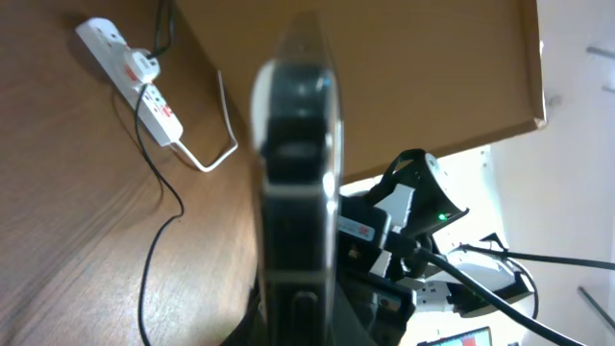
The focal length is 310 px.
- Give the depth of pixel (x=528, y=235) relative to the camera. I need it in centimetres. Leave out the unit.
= 302.8
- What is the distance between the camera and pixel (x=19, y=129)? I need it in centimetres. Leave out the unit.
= 32.4
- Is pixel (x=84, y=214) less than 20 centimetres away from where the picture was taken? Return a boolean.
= false
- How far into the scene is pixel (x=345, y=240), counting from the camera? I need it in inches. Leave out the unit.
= 7.4
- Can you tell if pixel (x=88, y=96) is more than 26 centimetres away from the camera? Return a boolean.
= true
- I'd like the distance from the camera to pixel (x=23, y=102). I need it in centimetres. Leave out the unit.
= 33.7
